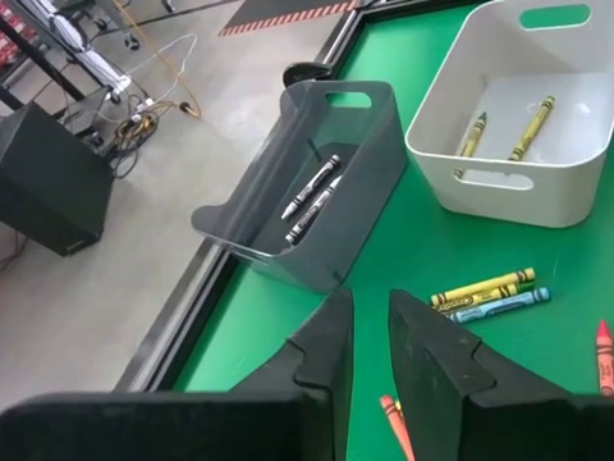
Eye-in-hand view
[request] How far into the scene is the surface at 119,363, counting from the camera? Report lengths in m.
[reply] 1.69 meters
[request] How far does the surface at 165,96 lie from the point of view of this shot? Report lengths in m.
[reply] 2.95 meters
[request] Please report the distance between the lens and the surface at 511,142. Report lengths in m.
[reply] 0.37 meters
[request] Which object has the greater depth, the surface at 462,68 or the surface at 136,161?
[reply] the surface at 136,161
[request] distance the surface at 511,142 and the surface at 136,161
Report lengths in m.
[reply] 2.58 meters
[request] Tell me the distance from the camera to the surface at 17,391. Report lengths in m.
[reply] 1.89 meters
